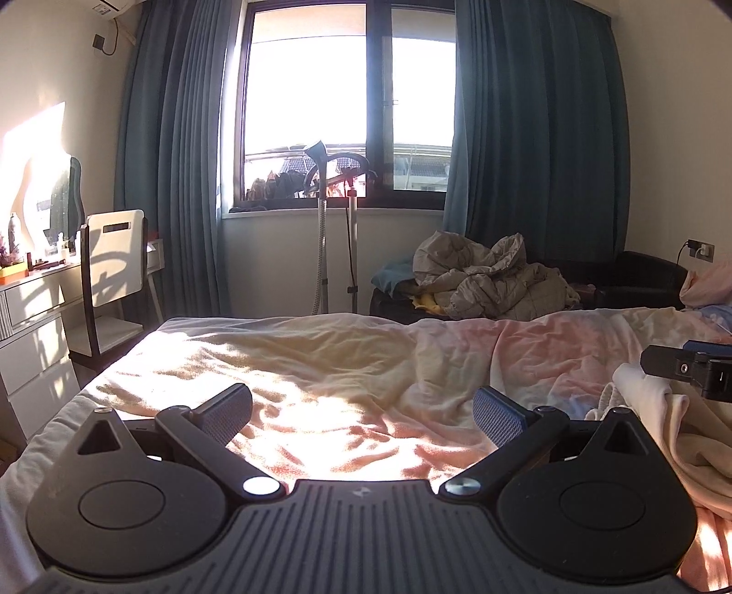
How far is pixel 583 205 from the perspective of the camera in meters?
1.63

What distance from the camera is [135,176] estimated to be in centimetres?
153.6

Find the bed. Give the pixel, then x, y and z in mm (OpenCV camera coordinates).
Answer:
(320, 365), at (-65, 95, 530)

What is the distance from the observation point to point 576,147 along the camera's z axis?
60.08 inches

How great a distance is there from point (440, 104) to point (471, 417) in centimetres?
183.6

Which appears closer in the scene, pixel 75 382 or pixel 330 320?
pixel 330 320

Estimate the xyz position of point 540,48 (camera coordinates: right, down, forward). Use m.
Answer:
(1.035, -1.482, 1.350)

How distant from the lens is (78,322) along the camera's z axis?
1067 millimetres

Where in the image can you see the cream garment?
(649,402)

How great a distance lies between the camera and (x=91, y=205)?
1.36m

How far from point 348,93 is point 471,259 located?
1176 millimetres

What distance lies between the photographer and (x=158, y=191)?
161.0cm

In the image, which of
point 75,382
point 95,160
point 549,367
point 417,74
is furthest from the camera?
point 417,74

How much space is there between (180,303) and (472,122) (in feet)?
6.05

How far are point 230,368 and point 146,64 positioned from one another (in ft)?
6.69

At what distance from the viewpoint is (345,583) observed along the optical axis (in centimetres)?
3.8

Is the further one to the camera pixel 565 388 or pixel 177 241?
pixel 177 241

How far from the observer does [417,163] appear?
5.907 ft

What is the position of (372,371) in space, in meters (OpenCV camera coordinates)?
(0.016, 0.101, 0.518)
